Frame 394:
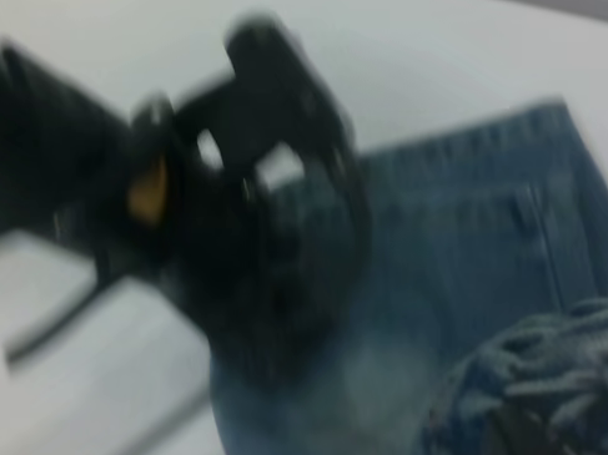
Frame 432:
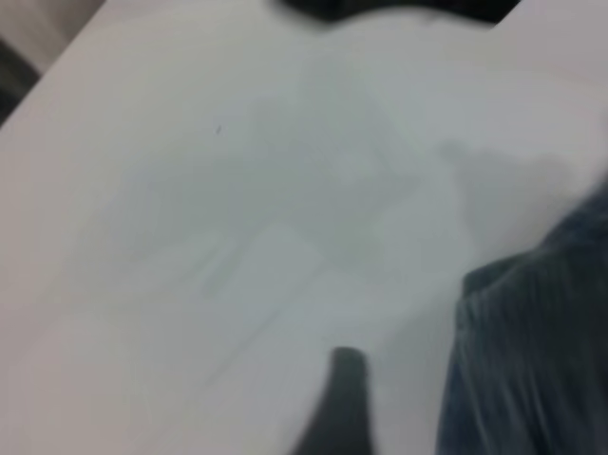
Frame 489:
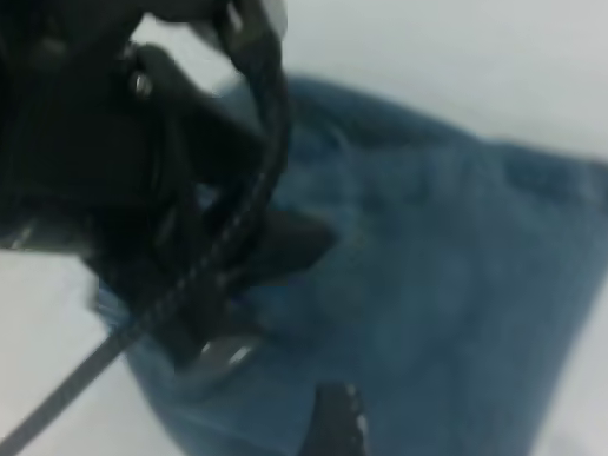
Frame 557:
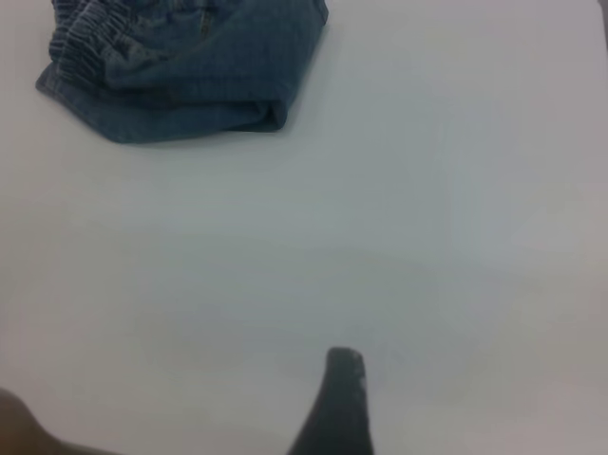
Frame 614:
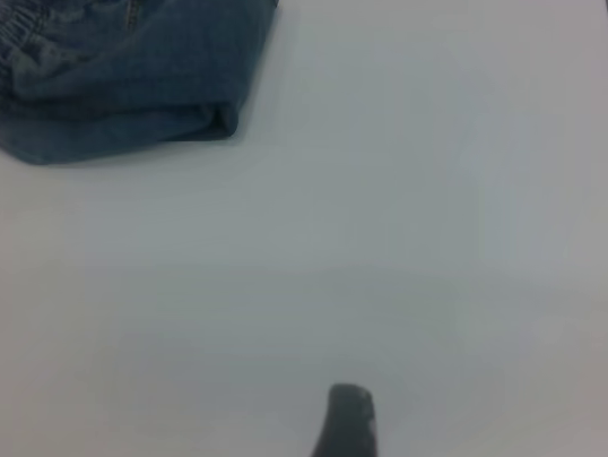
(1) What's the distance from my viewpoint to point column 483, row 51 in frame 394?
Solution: 46.4 cm
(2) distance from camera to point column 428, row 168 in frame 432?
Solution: 33.6 cm
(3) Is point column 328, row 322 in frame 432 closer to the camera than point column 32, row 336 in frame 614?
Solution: yes
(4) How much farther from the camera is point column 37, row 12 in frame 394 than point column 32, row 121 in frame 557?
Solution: 9.2 cm
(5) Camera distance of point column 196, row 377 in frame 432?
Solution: 35.4 cm
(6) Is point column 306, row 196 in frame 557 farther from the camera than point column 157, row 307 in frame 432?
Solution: yes
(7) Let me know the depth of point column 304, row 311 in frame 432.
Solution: 33.4 cm
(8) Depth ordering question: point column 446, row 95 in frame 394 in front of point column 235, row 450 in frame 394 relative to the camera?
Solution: no
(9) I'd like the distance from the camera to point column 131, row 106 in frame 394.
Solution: 54.7 cm
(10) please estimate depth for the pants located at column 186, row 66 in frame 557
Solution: 53.3 cm
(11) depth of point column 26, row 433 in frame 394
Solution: 44.1 cm
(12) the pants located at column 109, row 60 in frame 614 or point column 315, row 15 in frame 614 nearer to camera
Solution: the pants located at column 109, row 60 in frame 614
